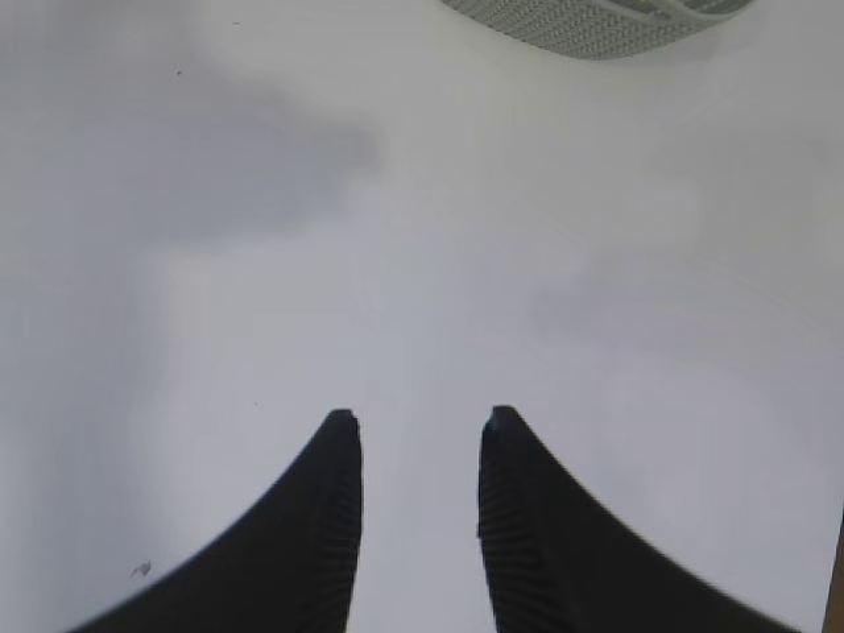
### Calculate the end-effector-frame translation, excluding approach, that aligns the gripper with the sage-green woven-look plastic basket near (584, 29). Measure in m.
0.081 metres right, 0.059 metres up

### Along the gripper's pointing direction, would the sage-green woven-look plastic basket lie beyond a 0.43 metres advance? Yes or no?
no

